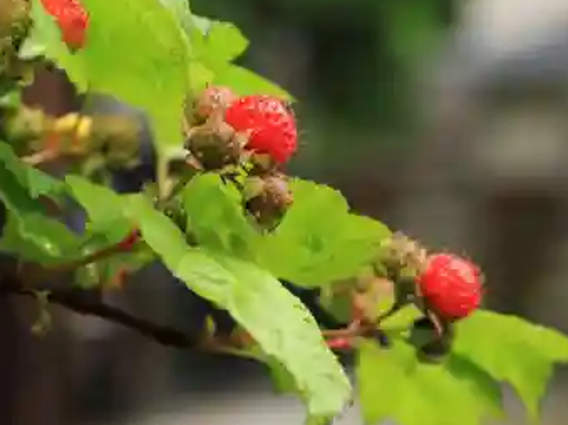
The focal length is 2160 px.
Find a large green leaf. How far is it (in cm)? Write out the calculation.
Position in the image: (245, 305)
Edge pixels: (81, 181), (349, 399)
Span in pixels = √((349 - 81)² + (399 - 181)²) = 345 px
Actual span ≈ 6.9 cm
Distance from the camera = focal length × actual span / span in pixels = 2160 × 6.9 / 345 = 43.2 cm
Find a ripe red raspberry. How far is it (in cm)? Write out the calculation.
Position in the image: (265, 126)
Edge pixels: (235, 101), (295, 149)
Span in pixels = √((295 - 235)² + (149 - 101)²) = 77 px
Actual span ≈ 1.6 cm
Distance from the camera = focal length × actual span / span in pixels = 2160 × 1.6 / 77 = 44.9 cm
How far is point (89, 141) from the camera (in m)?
0.588
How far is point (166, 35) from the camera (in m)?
0.445
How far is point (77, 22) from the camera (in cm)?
45.9
